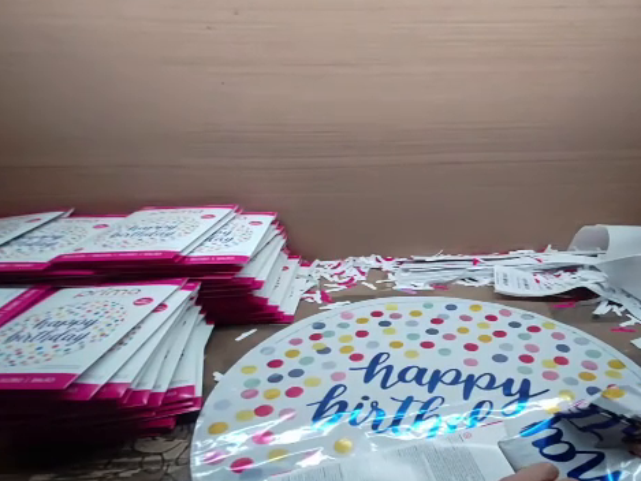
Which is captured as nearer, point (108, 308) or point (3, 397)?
point (3, 397)

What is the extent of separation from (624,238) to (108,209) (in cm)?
74.9

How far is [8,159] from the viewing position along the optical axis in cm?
70.8

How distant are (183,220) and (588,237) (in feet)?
1.93

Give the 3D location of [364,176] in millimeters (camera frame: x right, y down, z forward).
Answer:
(67, -116, 648)

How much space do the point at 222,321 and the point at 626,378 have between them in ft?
1.53

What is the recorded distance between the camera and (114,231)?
58.7cm

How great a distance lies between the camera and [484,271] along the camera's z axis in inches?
24.01

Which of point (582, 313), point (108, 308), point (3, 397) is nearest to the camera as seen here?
point (3, 397)

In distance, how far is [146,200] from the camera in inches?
28.42

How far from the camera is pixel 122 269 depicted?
50.5 centimetres

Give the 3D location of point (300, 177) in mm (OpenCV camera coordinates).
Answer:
(-22, -112, 664)

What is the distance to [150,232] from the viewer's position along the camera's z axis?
22.26 inches

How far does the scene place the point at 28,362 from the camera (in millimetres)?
379

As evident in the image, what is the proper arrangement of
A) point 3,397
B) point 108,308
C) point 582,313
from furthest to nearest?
point 582,313 → point 108,308 → point 3,397

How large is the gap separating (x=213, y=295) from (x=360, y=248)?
27.3cm

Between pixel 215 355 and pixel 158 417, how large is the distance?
0.12m

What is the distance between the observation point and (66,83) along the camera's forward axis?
0.65 m

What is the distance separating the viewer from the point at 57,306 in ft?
1.56

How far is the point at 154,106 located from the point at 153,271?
0.30 m

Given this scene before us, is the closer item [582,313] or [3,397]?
[3,397]

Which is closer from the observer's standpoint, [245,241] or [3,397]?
[3,397]

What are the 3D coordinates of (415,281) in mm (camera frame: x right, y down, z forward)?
(139, 79, 618)
